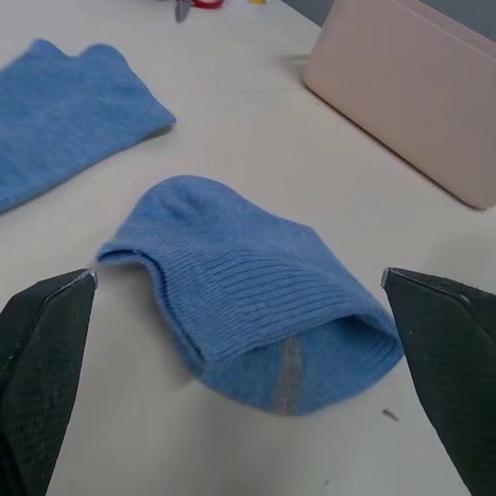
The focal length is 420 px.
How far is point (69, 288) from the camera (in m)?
0.085
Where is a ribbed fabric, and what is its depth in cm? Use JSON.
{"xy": [249, 283], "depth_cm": 16.3}
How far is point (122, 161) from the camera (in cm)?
22.7
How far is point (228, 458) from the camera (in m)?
0.131
